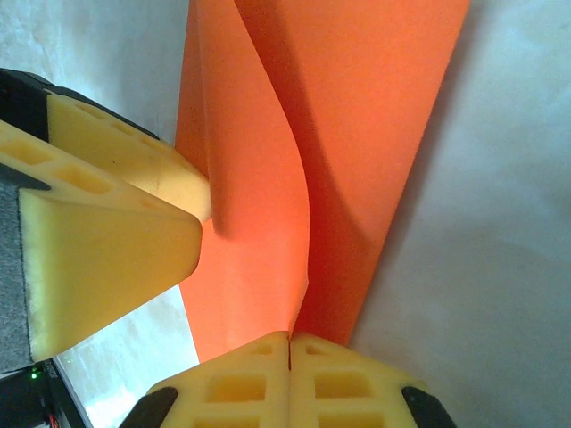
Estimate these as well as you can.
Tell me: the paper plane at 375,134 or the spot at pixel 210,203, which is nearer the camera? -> The paper plane at 375,134 is in front.
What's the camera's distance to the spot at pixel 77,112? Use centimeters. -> Estimated at 11.6 cm.
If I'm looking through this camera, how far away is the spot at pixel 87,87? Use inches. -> It's roughly 7.7 in from the lens.
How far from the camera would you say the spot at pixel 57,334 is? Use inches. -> Roughly 2.7 in.
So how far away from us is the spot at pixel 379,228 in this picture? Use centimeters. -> Its depth is about 8.1 cm.
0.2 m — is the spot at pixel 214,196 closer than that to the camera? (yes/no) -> Yes
